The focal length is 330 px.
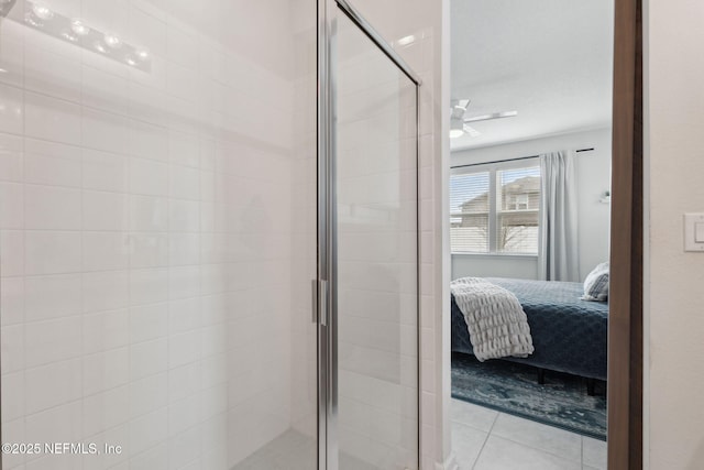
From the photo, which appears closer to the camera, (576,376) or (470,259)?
(576,376)

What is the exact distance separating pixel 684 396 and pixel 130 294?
1.86m

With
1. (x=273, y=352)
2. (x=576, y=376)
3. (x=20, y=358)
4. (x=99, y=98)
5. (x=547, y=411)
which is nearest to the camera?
(x=20, y=358)

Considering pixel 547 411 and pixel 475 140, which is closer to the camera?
pixel 547 411

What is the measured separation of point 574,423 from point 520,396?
38 cm

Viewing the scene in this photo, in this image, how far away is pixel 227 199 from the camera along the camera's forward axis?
127 centimetres

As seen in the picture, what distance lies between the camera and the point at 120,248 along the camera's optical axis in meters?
1.04

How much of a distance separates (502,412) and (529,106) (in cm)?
326

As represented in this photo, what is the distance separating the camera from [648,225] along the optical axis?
1.17 metres

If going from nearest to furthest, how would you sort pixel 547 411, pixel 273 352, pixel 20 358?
pixel 20 358
pixel 273 352
pixel 547 411

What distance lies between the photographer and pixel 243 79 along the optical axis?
132 cm

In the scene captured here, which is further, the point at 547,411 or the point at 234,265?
the point at 547,411

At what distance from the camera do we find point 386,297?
1.43 meters

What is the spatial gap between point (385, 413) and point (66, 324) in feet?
3.82

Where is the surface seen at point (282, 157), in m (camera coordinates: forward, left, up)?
(1.26, 0.27, 0.29)

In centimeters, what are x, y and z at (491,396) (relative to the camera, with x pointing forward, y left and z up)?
(241, -101, -118)

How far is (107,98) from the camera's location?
1021 mm

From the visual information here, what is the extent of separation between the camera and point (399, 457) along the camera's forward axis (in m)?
1.47

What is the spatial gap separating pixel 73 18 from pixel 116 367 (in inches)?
40.5

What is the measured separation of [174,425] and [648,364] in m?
1.68

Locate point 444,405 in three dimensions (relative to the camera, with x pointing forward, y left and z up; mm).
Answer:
(1569, -440, -807)

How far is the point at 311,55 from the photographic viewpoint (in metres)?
1.11

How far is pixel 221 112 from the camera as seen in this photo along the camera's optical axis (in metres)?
1.28
